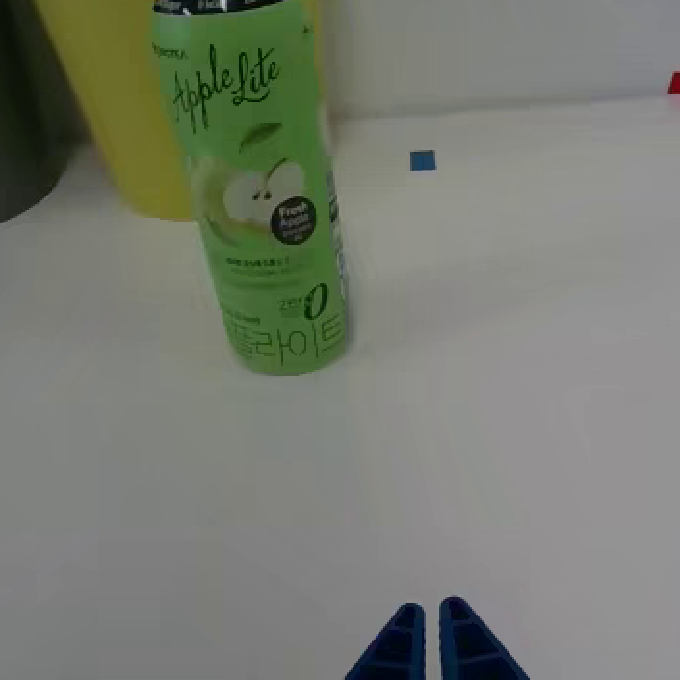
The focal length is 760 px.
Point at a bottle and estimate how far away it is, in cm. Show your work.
Position in the image: (235, 58)
Endpoints: (176, 127), (318, 100)
Size in pixels = sqrt((318 - 176)**2 + (127 - 100)**2) = 145 px
Physical size ~ 5.7 cm
Depth = focal length * physical size / size in pixels = 760 * 5.7 / 145 = 29.9 cm
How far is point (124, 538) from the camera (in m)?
0.29
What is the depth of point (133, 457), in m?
0.33
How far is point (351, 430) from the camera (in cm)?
33.4
